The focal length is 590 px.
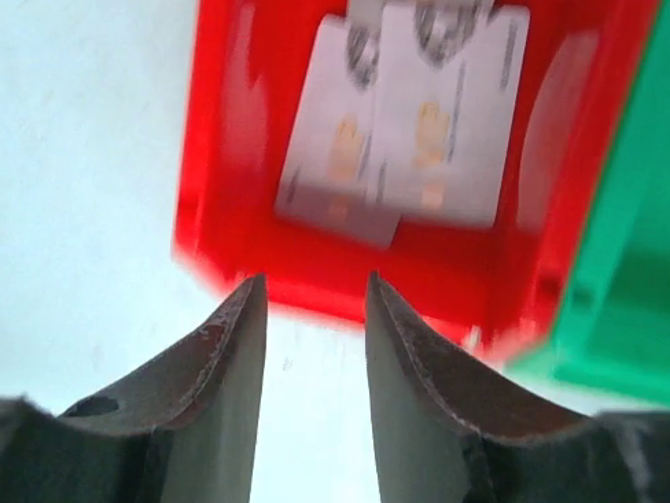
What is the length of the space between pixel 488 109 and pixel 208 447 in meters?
0.20

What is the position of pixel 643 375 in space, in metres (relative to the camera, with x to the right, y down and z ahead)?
(0.111, 0.044, 0.216)

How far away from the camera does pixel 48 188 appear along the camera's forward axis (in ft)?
0.94

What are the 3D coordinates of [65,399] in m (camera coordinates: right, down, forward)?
(-0.151, 0.082, 0.330)

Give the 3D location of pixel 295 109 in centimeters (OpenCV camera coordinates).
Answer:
(-1.6, -6.0, 24.6)

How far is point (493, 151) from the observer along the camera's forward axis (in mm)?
238

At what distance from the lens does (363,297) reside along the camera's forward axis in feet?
0.77

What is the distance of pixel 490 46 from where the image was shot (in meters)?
0.22

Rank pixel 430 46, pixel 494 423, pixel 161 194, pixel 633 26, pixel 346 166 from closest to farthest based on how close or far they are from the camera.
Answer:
pixel 494 423 < pixel 633 26 < pixel 430 46 < pixel 346 166 < pixel 161 194

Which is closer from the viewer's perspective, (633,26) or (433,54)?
(633,26)

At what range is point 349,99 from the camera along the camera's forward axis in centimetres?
24.1

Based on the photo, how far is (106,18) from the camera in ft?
0.83

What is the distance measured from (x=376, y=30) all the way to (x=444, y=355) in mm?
169

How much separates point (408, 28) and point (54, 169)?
180 mm

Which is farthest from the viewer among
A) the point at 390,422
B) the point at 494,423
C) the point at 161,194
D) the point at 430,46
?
the point at 161,194

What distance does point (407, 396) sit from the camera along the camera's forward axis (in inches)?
3.22

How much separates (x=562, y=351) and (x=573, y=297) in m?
0.02

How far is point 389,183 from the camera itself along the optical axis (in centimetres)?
25.0

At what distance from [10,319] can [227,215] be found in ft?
0.59

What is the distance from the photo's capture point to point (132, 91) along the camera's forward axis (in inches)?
10.30

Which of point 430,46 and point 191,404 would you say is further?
point 430,46

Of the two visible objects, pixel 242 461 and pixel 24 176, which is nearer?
pixel 242 461

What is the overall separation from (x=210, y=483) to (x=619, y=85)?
0.460 ft
